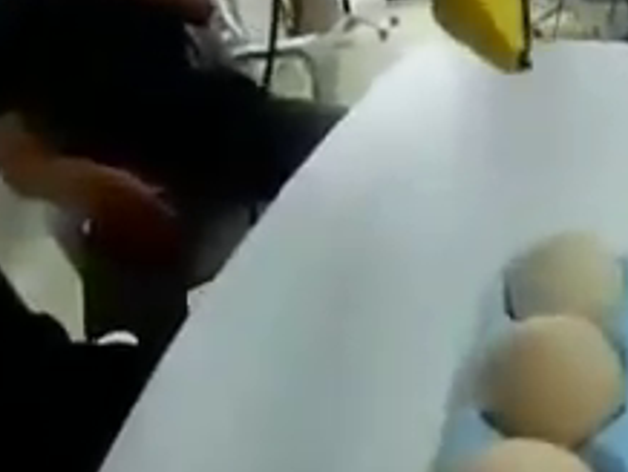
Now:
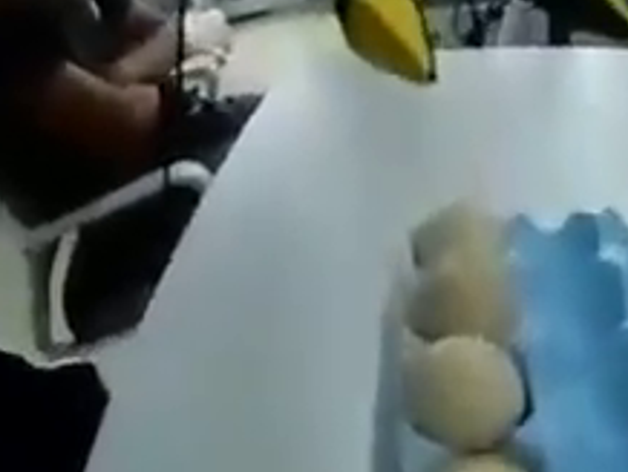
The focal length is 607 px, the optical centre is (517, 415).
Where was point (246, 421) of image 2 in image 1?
[276, 443]
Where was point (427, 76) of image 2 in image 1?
[518, 57]
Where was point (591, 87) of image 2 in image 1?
out of view
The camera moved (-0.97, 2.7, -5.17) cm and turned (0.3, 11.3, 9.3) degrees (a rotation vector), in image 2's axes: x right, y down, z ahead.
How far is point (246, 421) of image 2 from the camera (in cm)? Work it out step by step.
Same point in image 1: (276, 443)
Lens distortion: too large to triangulate
Depth by eye ≈ 24.5 cm
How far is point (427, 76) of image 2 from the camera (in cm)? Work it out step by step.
Same point in image 1: (518, 57)
Lens distortion: too large to triangulate
Depth by eye ≈ 18.3 cm
